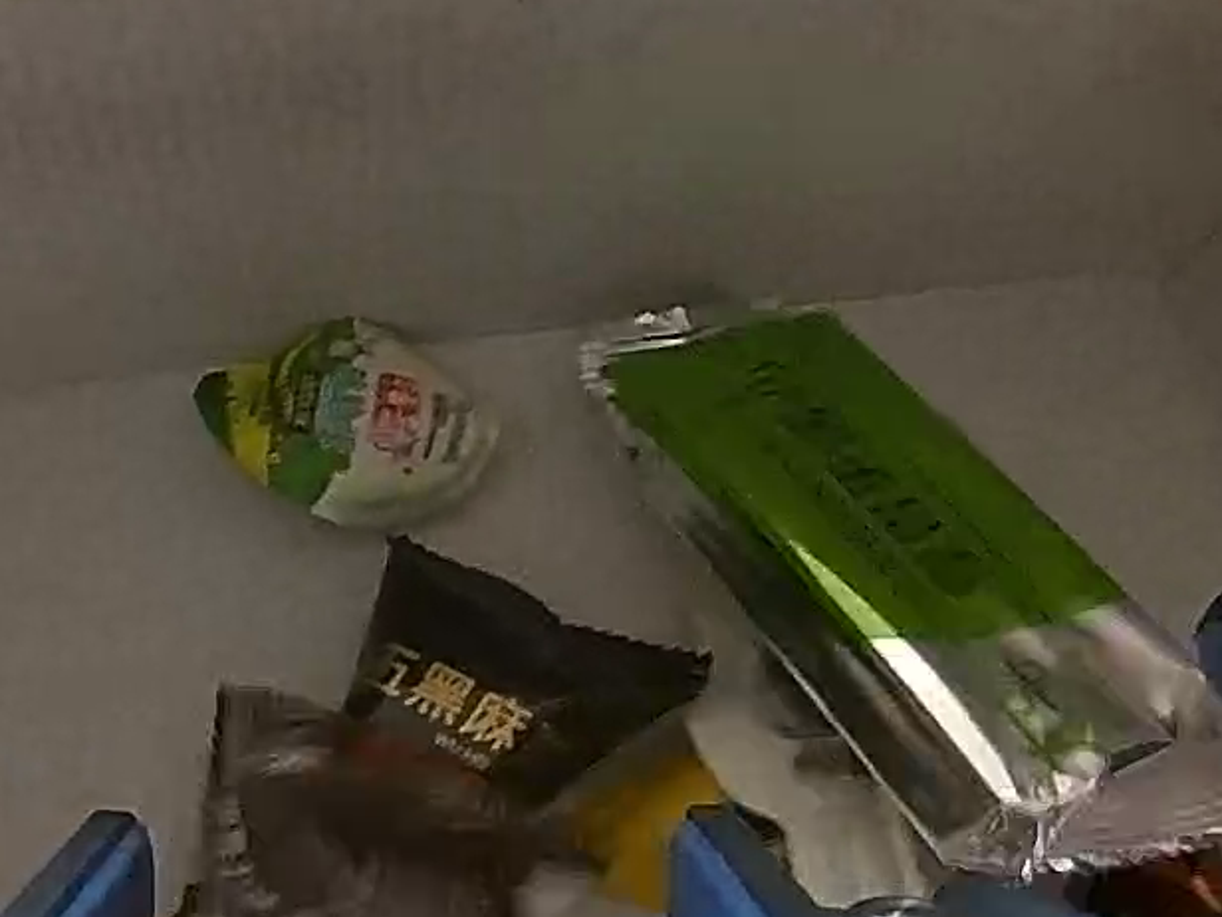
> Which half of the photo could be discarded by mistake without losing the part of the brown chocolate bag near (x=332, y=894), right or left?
right
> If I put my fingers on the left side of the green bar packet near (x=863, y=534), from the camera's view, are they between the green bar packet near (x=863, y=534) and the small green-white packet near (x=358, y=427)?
yes
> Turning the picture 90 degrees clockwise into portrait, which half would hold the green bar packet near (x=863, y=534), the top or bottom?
bottom
